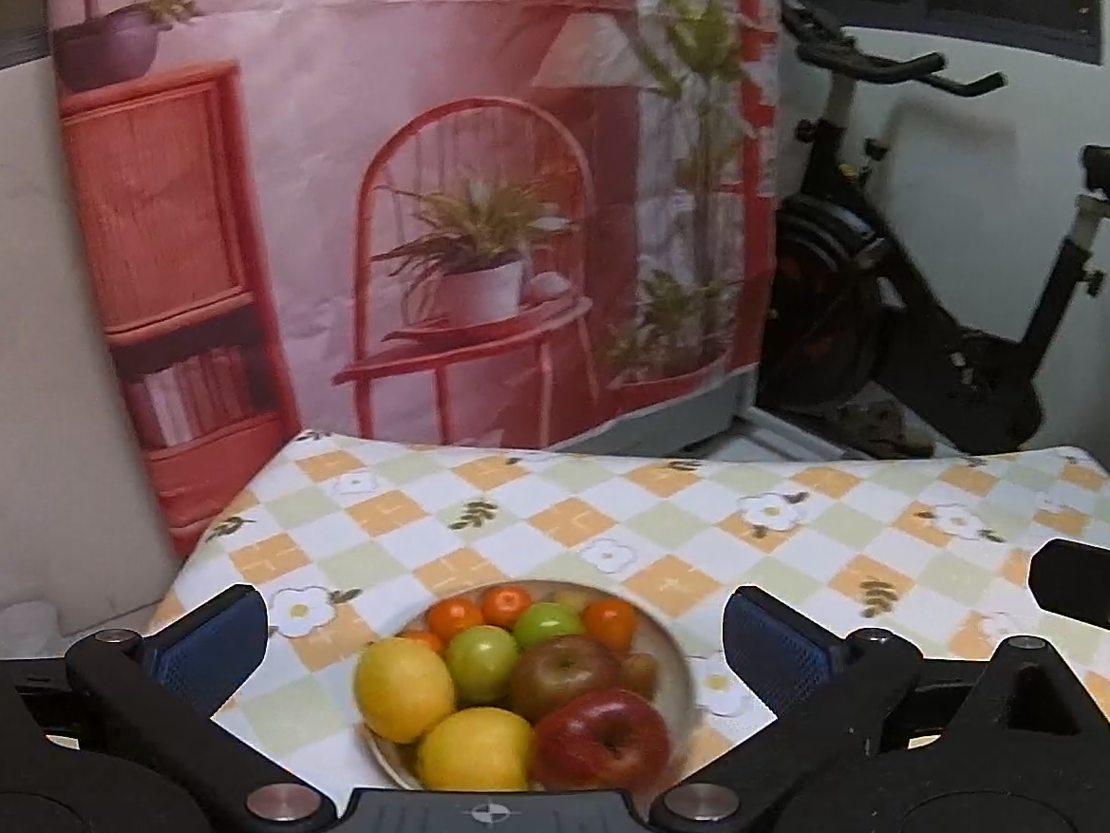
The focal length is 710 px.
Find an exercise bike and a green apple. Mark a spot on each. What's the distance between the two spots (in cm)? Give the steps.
Exercise bike: at (856, 312), depth ≈ 134.3 cm
Green apple: at (545, 621), depth ≈ 41.6 cm
Offset across the image ≈ 81.6 cm
Depth offset = 134.3 − 41.6 = 92.7 cm
Distance = √(offset across the image² + depth offset²) = √(81.6² + 92.7²) = 123.5 cm
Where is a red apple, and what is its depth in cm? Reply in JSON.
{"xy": [603, 741], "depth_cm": 30.4}
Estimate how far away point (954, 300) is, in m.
1.369
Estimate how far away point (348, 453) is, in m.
0.703
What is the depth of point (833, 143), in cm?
126.4
